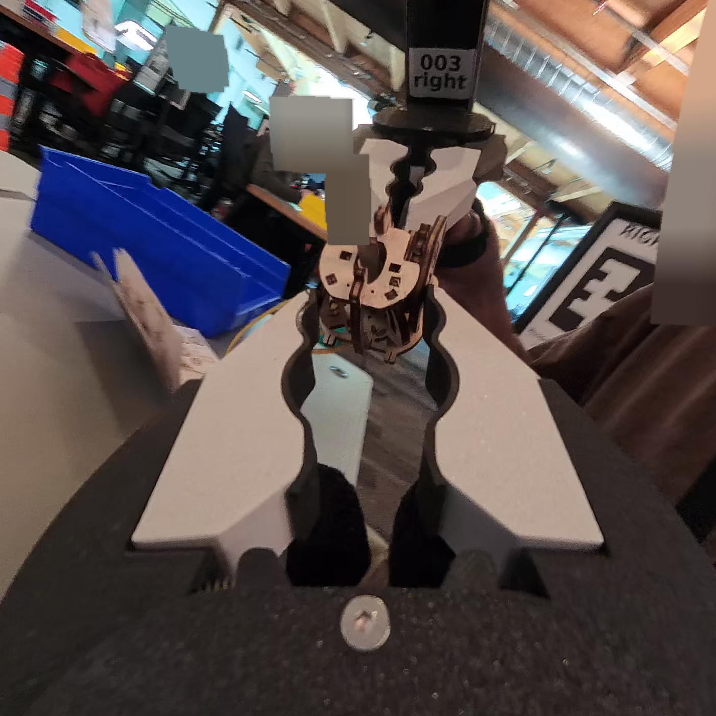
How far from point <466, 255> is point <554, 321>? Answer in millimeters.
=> 485 mm
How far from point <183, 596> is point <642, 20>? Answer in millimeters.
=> 4758 mm
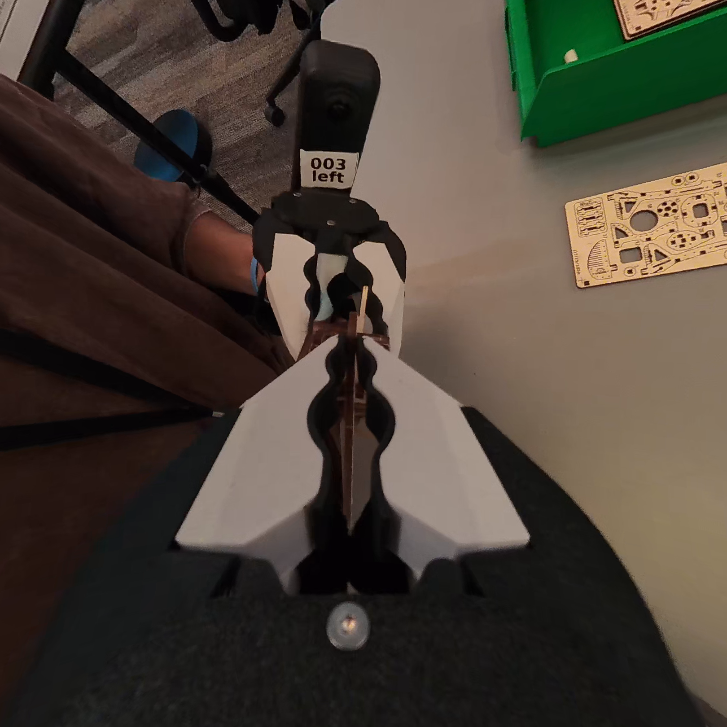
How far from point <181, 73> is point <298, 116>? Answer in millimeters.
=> 2085 mm
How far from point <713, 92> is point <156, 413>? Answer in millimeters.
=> 565 mm
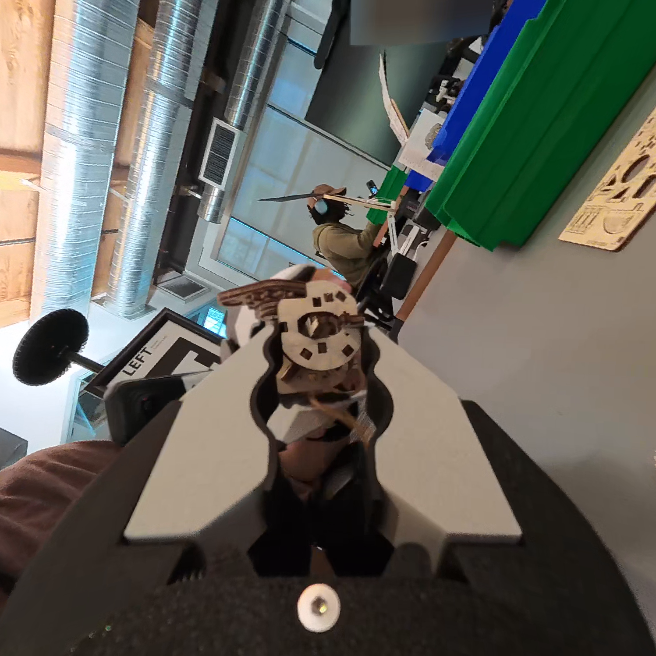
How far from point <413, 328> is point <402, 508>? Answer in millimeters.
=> 646 mm
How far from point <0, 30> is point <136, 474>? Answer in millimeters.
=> 3611 mm
